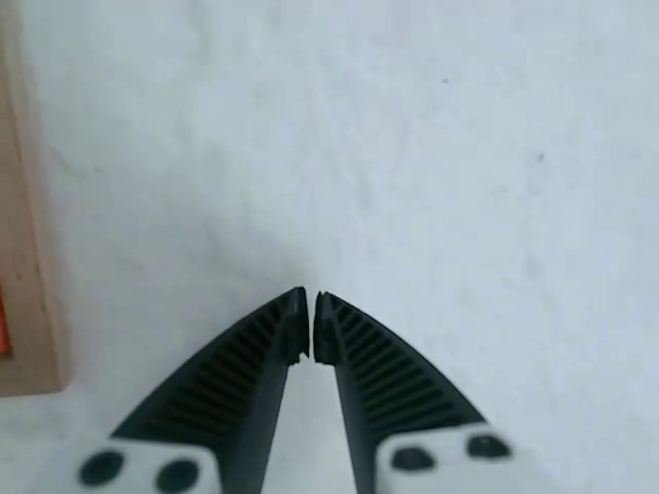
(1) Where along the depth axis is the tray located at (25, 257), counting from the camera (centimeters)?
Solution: Close to 10.9 centimeters.
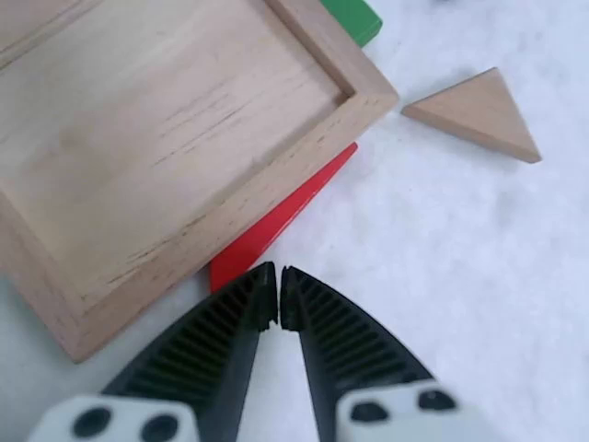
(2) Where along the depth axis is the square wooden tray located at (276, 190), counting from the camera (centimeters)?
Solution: Close to 12.6 centimeters.
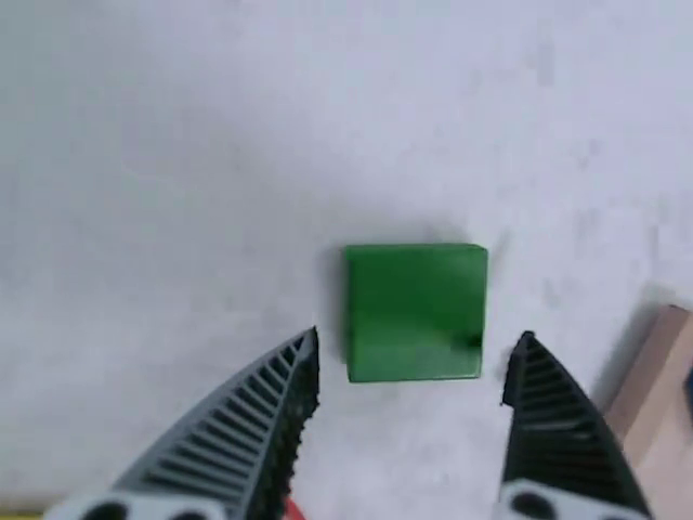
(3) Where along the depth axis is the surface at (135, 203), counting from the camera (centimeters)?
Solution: Close to 12.1 centimeters.
